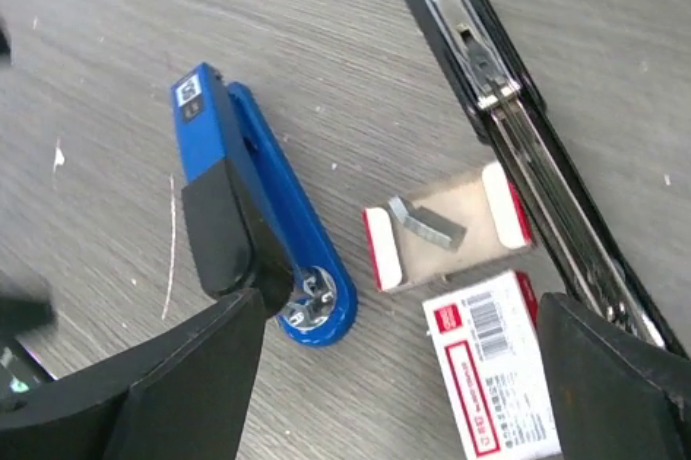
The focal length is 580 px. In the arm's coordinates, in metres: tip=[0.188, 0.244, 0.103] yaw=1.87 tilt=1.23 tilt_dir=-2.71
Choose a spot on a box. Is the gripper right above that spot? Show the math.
Box: pixel (481, 324)
Spot straight below the gripper: (477, 345)
Offset right in the image ≈ 0.001 m
Offset up in the image ≈ 0.008 m
Image right, in the arm's axes = (cos(yaw), sin(yaw)) = (cos(1.87), sin(1.87)) = (-0.295, 0.956)
Image up, in the arm's axes = (-sin(yaw), cos(yaw)) = (-0.956, -0.295)
Move = offset right · image right + offset up · image up = 0.001 · (-0.295, 0.956) + 0.008 · (-0.956, -0.295) = (-0.008, -0.001) m
Target = tip + move = (0.188, 0.244) + (-0.008, -0.001) = (0.180, 0.243) m
Length of the move = √((-0.008)² + (-0.001)²) = 0.008 m
Lined up (within 0.02 m)? 0.008 < 0.02, so yes
